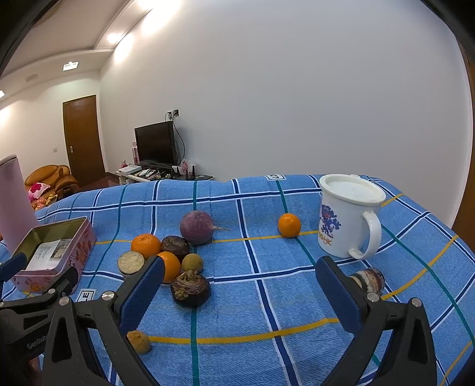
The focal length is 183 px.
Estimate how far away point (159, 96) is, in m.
1.651
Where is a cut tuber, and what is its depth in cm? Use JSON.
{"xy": [130, 262], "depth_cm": 18.5}
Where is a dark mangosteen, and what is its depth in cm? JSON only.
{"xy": [190, 288], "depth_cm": 17.0}
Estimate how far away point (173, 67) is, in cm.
139.0
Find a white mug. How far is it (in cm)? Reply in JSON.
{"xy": [347, 216], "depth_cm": 19.6}
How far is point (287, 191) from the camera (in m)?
0.323
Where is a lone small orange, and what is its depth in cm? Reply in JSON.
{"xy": [289, 224], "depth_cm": 27.0}
